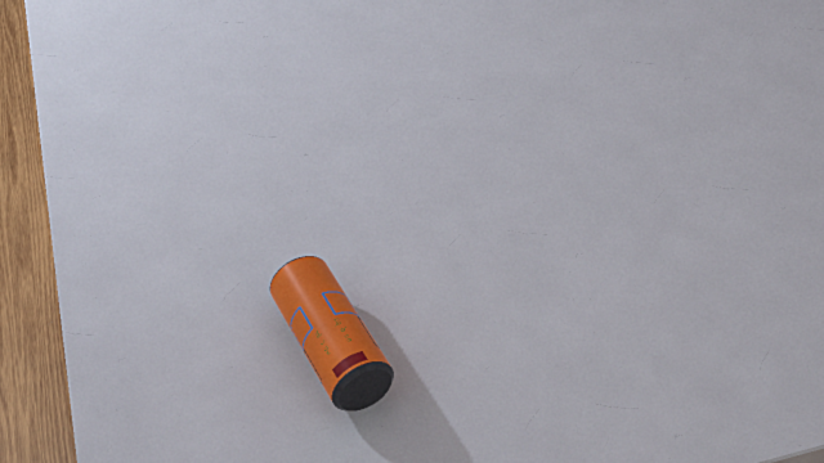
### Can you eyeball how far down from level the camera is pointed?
~45°

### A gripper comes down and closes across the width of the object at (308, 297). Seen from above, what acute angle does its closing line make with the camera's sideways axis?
~27°

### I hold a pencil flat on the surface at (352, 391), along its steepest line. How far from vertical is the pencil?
~0°

